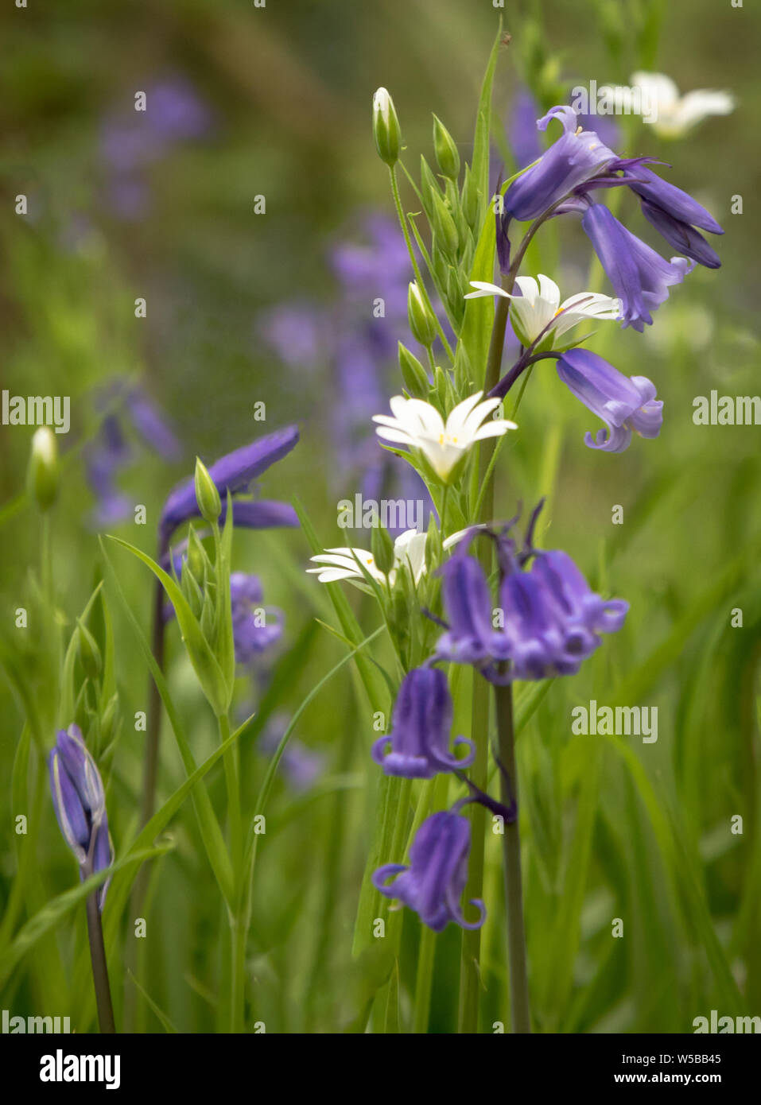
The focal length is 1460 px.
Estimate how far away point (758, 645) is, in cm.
30.5
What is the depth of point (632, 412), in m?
0.209
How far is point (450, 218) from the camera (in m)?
0.217
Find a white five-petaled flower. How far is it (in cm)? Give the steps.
Position in the image: (548, 308)
Endpoints: (466, 298), (621, 315)
Apparent size = sqrt((621 - 466)^2 + (315 - 298)^2) = 156 px
True size ≈ 2.3 cm
Depth = focal length * true size / apparent size = 1460 * 2.3 / 156 = 21.5 cm
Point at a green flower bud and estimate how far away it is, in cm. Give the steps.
Position in the image: (43, 469)
Endpoints: (43, 509), (44, 425)
Apparent size = sqrt((44 - 43)^2 + (509 - 425)^2) = 84 px
True size ≈ 1.4 cm
Depth = focal length * true size / apparent size = 1460 * 1.4 / 84 = 24.3 cm
